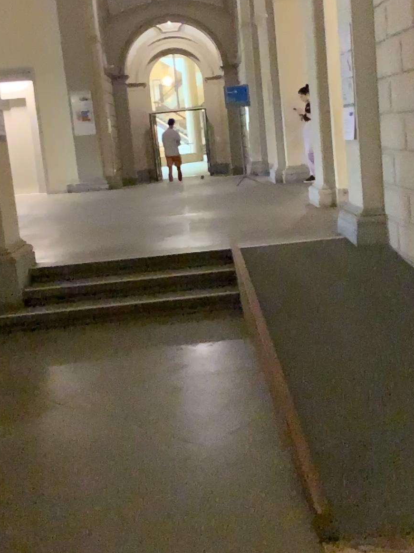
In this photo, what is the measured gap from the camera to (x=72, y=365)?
5.03 meters

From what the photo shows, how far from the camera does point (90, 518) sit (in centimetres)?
303

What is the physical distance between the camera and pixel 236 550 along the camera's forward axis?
272 cm

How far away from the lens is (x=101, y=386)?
15.0 ft

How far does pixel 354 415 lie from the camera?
139 inches

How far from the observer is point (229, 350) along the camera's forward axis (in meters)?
4.97

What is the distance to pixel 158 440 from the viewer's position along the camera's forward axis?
3.73 m

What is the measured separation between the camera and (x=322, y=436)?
3370 millimetres

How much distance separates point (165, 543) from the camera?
2804mm

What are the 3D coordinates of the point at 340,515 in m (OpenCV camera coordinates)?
(0.49, 0.87, 2.82)
